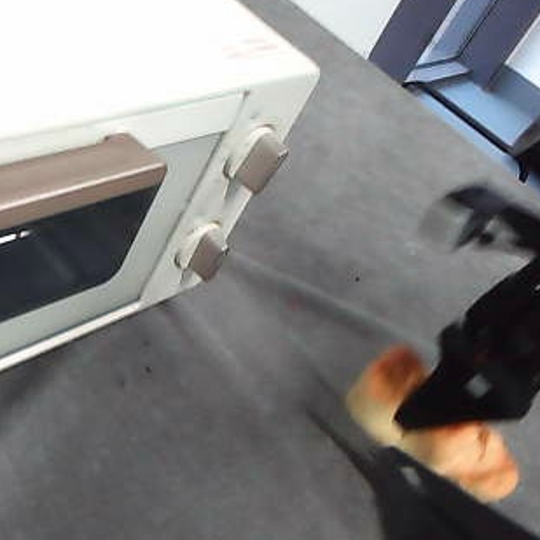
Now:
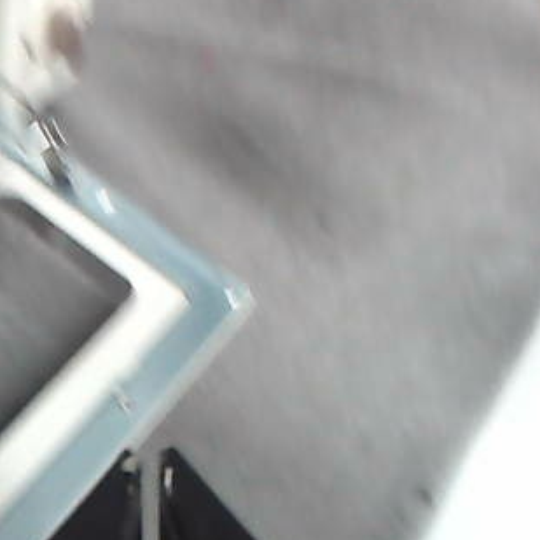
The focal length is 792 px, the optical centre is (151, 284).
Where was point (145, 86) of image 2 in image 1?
[241, 309]
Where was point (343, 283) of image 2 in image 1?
hidden
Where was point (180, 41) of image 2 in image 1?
[272, 281]
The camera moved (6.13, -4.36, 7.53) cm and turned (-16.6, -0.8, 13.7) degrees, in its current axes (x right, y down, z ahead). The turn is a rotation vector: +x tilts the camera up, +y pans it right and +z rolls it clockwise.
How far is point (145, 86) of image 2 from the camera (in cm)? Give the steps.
Same point in image 1: (241, 309)
Lens distortion: small
Corrected for the turn = (241, 309) rotated by (16.6, 0.8, -13.7) degrees = (231, 52)
Disparity in x = 231 - 145 = 86 px
Pixels from centre = 231 - 151 = 80 px
Depth = (focal length * move right - pixels from centre * move ahead) / disparity = (792 * 6.13 - 80 * 7.53) / 86 = (4854.96 - 602.4) / 86 = 4252.56 / 86 = 49.4 cm
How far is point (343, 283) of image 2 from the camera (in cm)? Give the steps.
Same point in image 1: hidden, so can't triangulate
Estimated depth: about 44.7 cm
